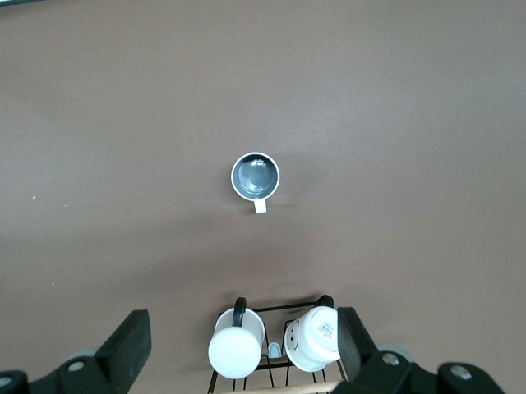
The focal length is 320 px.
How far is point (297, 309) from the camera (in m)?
0.664
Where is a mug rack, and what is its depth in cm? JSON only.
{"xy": [325, 300], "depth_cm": 60.8}
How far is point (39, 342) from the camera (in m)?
0.680
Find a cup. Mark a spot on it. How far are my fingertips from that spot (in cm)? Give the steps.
Where the fingertips would meet: pixel (244, 313), depth ≈ 16.4 cm
Cup: pixel (255, 176), depth ≈ 61.3 cm
Ahead = object depth − fingertip depth = 61.3 − 16.4 = 44.9 cm
Right of the fingertips ≈ -0.8 cm
Down from the fingertips ≈ -10.1 cm
Straight-line distance = √(ahead² + right² + down²) = √(44.9² + (-0.8)² + (-10.1)²) = 46.0 cm
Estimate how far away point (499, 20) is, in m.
0.590
